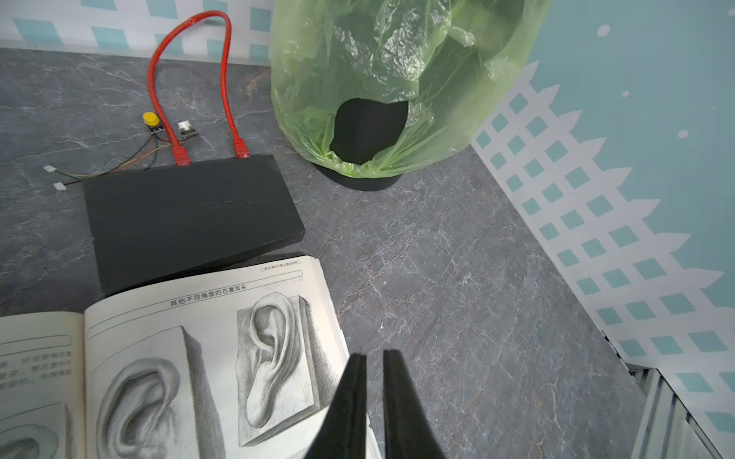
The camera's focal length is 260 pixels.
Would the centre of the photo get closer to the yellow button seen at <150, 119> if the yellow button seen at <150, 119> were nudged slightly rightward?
yes
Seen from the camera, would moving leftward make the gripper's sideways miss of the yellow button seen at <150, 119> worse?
no
